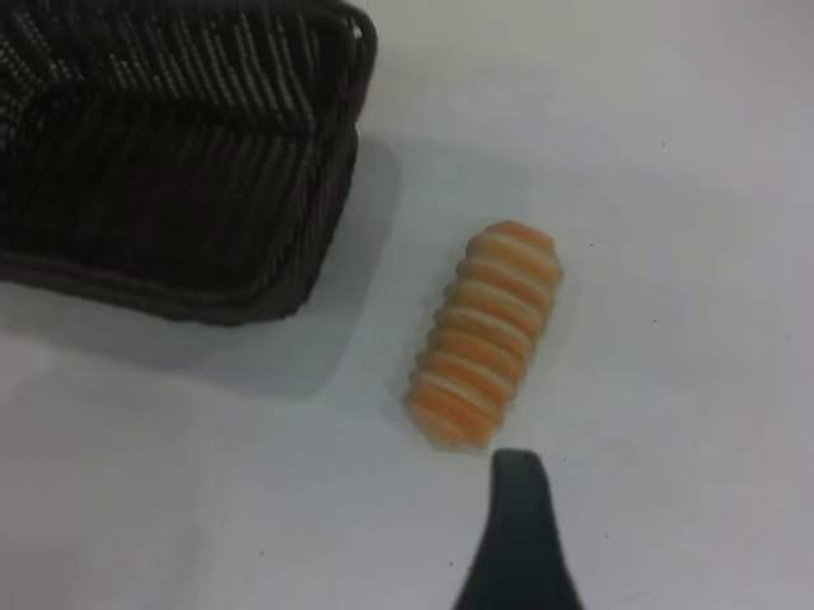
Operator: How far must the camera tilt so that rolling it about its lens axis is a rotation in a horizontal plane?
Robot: 25°
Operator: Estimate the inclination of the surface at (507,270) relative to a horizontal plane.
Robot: 10°
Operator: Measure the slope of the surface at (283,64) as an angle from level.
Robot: 87°
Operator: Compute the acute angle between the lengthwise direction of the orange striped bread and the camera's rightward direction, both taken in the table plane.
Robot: 67°
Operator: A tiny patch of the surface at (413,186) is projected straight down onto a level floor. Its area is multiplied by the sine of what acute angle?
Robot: 90°
